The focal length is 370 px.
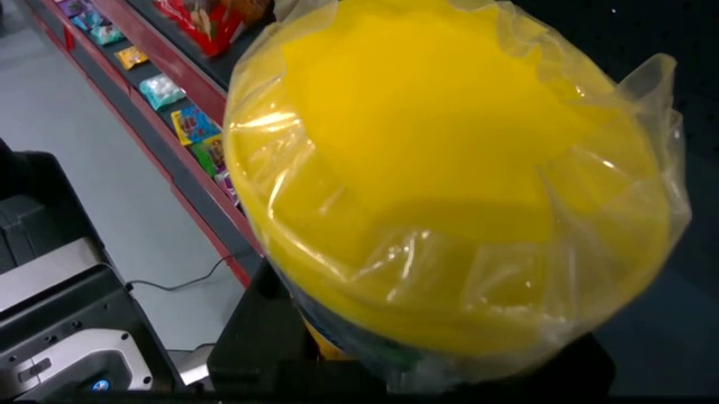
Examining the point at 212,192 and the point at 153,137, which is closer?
the point at 212,192

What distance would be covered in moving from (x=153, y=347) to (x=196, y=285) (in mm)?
893

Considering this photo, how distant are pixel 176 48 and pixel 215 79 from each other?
0.278 feet

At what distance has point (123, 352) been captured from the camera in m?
0.40

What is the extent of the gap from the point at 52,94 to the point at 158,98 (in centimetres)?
121.3

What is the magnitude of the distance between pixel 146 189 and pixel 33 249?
1.09 m

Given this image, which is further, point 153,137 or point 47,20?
point 47,20

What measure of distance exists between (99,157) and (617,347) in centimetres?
183.1

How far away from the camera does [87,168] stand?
1.53 meters

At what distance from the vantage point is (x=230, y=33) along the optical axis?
0.45 meters

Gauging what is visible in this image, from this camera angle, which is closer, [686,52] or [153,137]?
[686,52]

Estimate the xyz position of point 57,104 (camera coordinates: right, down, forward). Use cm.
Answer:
(-139.4, -46.5, 172.2)

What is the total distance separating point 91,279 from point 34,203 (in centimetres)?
15.3

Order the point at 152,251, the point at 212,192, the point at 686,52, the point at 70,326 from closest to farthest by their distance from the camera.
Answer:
the point at 686,52
the point at 70,326
the point at 212,192
the point at 152,251

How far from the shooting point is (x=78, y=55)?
177.2 centimetres

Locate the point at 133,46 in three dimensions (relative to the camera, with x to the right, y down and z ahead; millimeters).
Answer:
(-702, -496, 1156)

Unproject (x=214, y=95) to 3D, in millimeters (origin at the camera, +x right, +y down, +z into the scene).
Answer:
(-162, -123, 419)

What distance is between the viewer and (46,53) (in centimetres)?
191.9

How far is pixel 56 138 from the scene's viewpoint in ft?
5.31

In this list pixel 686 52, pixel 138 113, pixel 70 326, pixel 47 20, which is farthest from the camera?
pixel 47 20

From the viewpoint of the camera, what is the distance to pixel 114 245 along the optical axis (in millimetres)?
1345

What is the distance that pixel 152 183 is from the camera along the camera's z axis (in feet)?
4.79

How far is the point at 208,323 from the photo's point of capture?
1177 millimetres
